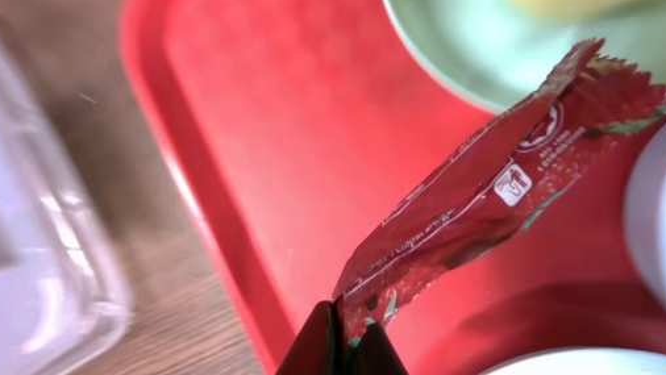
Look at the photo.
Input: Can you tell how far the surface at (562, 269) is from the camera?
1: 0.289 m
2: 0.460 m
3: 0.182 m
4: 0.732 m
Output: 3
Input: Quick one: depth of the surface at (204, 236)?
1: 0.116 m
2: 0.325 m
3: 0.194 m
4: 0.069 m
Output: 3
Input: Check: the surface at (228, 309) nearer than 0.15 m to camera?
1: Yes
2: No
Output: 2
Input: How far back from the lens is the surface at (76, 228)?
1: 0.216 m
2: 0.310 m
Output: 1
